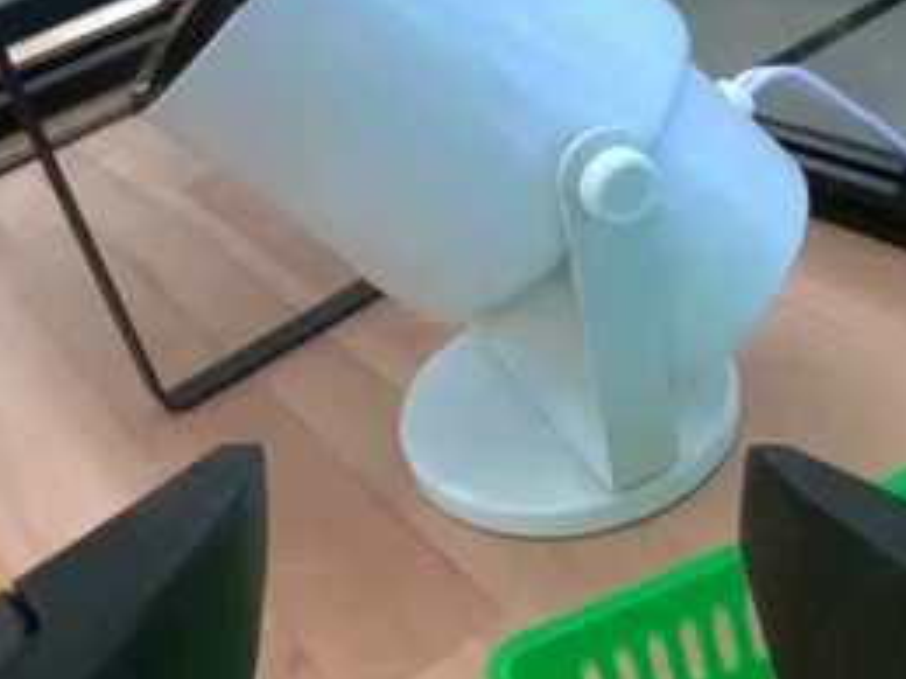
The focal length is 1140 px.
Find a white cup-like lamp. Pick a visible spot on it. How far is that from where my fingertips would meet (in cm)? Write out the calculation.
Where the fingertips would meet: at (524, 499), depth ≈ 10.9 cm
White cup-like lamp: at (421, 68), depth ≈ 23.5 cm
Forward = object depth − fingertip depth = 23.5 − 10.9 = 12.6 cm
Right of the fingertips ≈ -0.9 cm
Down from the fingertips ≈ -6.7 cm
Total distance = √(forward² + right² + down²) = √(12.6² + (-0.9)² + (-6.7)²) = 14.3 cm
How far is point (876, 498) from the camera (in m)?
0.091
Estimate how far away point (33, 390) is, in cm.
44.6
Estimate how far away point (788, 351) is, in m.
0.355
